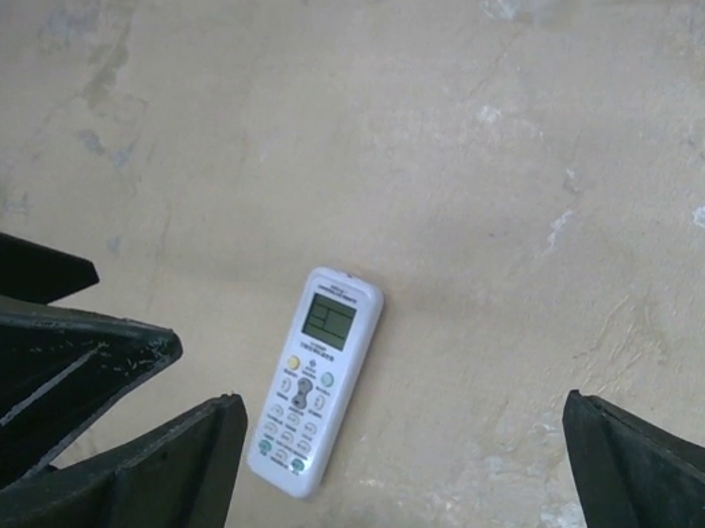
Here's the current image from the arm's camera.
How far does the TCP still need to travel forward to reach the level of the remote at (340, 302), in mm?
Estimated 145 mm.
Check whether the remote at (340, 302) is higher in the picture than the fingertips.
Yes.
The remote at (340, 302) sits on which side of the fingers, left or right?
Should be left.
